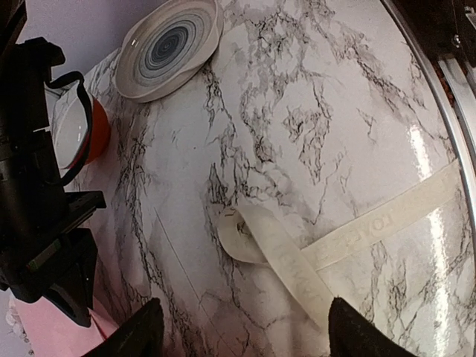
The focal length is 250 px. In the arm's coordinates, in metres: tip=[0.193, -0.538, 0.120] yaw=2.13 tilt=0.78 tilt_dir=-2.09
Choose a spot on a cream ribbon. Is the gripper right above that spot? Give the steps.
Cream ribbon: pixel (282, 249)
Spot straight below the gripper: (301, 279)
Error right in the picture: about -0.013 m
Error up in the picture: about 0.024 m
Picture right, in the arm's axes = (cos(yaw), sin(yaw)) = (cos(2.13), sin(2.13)) = (-0.531, 0.848)
Picture up, in the arm's axes = (-sin(yaw), cos(yaw)) = (-0.848, -0.531)
Move = error right * picture right + error up * picture up = -0.013 * (-0.531, 0.848) + 0.024 * (-0.848, -0.531) = (-0.013, -0.024) m
Target = tip + move = (0.193, -0.538) + (-0.013, -0.024) = (0.180, -0.562) m
Distance to move = sqrt((-0.013)^2 + (-0.024)^2) = 0.027 m
Lined up (within 0.02 m)? 0.027 >= 0.02, so no
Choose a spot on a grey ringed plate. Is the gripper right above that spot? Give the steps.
Grey ringed plate: pixel (166, 48)
Spot straight below the gripper: (301, 279)
Error right in the picture: about -0.158 m
Error up in the picture: about 0.287 m
Picture right, in the arm's axes = (cos(yaw), sin(yaw)) = (cos(2.13), sin(2.13)) = (-0.531, 0.848)
Picture up, in the arm's axes = (-sin(yaw), cos(yaw)) = (-0.848, -0.531)
Move = error right * picture right + error up * picture up = -0.158 * (-0.531, 0.848) + 0.287 * (-0.848, -0.531) = (-0.159, -0.286) m
Target = tip + move = (0.193, -0.538) + (-0.159, -0.286) = (0.034, -0.824) m
Distance to move = sqrt((-0.159)^2 + (-0.286)^2) = 0.327 m
Lined up (within 0.02 m)? 0.327 >= 0.02, so no
